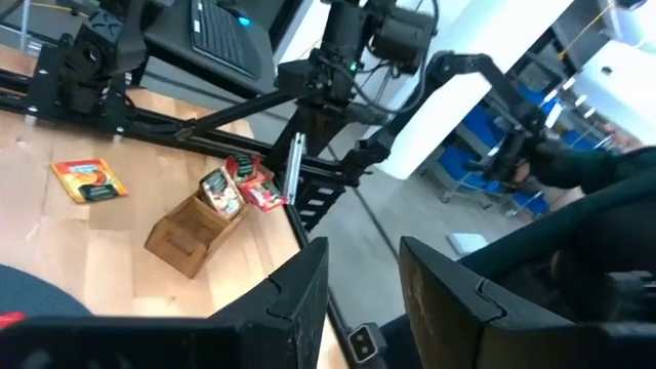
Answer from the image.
**I'd like the distance from the camera to the spot at pixel (529,76).
Options: 12 feet | 22 feet**
12 feet

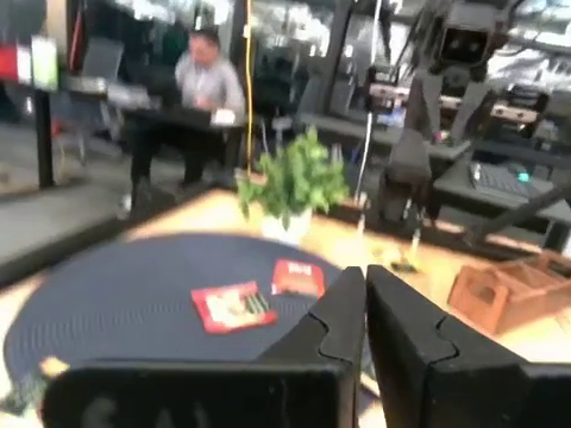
**I'd like the distance from the camera to the spot at pixel (274,164).
Options: 5 feet | 2 feet | 3 feet | 8 feet**
2 feet

